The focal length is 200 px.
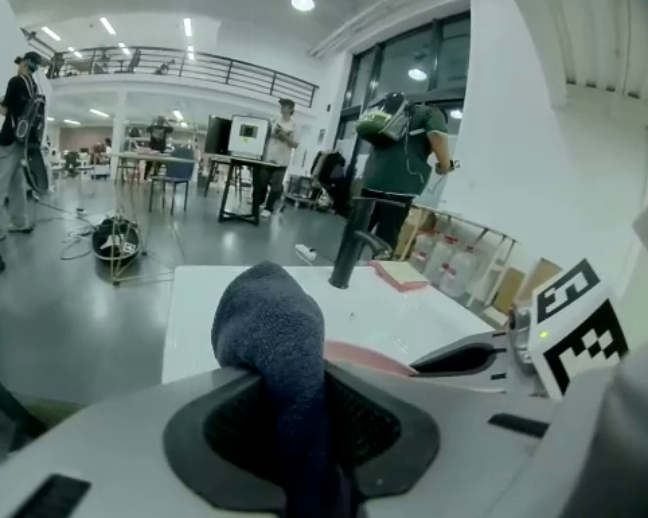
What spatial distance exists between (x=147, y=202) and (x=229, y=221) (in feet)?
3.996

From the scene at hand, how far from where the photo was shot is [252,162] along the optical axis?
1999 mm

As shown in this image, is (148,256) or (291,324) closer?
(291,324)

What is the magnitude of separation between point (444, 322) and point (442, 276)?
79.08 inches

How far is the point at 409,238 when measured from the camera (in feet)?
8.713

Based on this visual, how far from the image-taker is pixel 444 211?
2.335 meters

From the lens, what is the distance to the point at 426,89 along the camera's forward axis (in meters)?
2.917

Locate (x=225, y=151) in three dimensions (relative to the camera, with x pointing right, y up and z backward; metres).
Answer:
(-1.108, 1.258, -2.018)

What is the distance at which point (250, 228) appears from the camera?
2268mm

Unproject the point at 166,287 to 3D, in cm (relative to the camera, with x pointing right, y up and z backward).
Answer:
(-87.2, -16.0, -92.8)

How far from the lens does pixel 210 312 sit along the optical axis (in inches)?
9.57

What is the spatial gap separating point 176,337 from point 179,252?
146.0cm

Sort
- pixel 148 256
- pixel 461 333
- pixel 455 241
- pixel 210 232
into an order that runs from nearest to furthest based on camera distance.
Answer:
pixel 461 333 → pixel 148 256 → pixel 210 232 → pixel 455 241

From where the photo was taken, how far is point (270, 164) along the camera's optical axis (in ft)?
6.822

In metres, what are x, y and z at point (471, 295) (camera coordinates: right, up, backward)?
(1.534, -0.368, -1.916)

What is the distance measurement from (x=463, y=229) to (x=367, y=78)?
437.6 cm

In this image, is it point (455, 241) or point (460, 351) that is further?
point (455, 241)

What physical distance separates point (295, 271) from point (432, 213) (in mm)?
2642

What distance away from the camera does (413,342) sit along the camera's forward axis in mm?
340

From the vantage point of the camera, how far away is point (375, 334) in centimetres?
33.6

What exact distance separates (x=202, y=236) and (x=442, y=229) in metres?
2.692

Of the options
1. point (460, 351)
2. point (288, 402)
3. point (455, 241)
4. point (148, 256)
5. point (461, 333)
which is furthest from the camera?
point (455, 241)

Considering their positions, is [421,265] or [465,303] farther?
[421,265]
